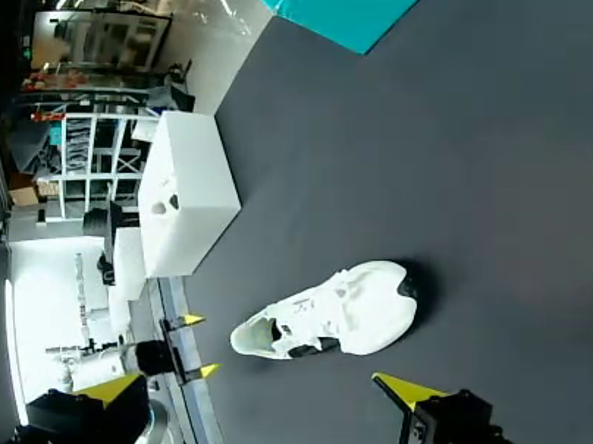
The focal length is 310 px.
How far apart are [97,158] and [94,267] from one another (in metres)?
1.704

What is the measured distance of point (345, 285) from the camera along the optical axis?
0.334 m

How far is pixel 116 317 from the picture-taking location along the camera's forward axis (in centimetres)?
229.0

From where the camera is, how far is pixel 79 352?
1.258 meters

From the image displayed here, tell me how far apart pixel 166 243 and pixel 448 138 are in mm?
614

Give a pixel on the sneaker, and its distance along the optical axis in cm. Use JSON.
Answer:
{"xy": [335, 314], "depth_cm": 34.0}

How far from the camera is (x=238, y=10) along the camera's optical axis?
237.5 cm

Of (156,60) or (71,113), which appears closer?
(71,113)

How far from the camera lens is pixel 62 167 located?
3072mm

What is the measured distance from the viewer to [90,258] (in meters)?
4.054

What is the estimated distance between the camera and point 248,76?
0.644 m

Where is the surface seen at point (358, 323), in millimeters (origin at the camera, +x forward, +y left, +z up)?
(333, -73, -113)

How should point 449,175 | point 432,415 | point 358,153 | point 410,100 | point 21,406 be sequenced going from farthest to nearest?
point 21,406
point 358,153
point 410,100
point 449,175
point 432,415

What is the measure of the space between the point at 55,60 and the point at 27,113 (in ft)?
7.516

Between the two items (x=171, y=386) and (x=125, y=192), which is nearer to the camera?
(x=171, y=386)

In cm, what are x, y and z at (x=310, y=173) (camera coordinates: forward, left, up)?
(49.1, -2.3, 7.8)

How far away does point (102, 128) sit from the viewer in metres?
3.365

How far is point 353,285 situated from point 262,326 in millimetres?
223
